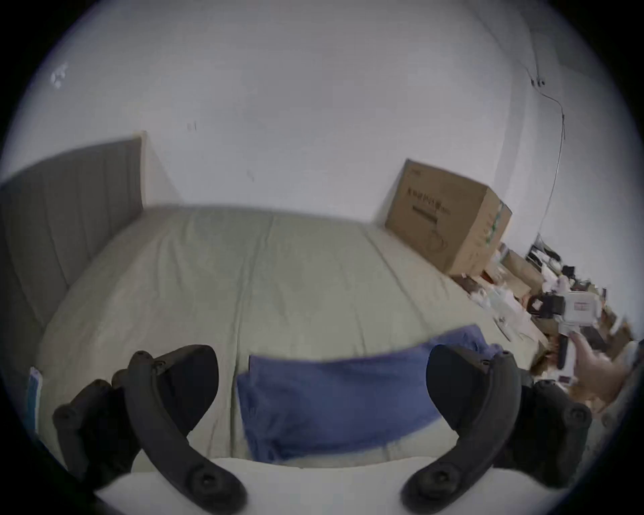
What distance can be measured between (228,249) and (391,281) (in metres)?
0.571

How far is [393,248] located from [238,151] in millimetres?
931

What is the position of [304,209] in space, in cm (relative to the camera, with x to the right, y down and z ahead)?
(-10.2, -28.1, 105.9)

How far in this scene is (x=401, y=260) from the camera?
0.850 metres

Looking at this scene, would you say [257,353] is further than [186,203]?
No

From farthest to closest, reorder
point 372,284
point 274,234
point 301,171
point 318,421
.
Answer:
point 301,171 > point 274,234 > point 372,284 > point 318,421

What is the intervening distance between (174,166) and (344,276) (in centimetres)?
95.6

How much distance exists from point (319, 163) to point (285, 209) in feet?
1.027

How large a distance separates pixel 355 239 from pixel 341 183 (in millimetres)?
370

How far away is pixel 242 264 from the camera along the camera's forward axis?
0.525m

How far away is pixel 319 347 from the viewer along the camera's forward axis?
0.362 m

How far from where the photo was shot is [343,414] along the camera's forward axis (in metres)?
0.243

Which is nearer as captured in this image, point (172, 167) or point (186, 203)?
point (172, 167)

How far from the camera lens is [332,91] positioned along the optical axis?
0.725 metres

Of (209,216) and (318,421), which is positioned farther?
(209,216)

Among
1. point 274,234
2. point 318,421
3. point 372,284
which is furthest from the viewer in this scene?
point 274,234

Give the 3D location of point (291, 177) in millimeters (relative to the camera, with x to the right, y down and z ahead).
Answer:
(-161, -423, 938)

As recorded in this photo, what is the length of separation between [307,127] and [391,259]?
76.7 cm

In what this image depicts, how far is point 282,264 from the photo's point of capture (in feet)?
1.904

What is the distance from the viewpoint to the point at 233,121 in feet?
2.238

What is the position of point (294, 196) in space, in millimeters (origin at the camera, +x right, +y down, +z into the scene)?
(-150, -337, 1004)

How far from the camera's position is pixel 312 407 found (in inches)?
9.70

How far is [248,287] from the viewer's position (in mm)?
454
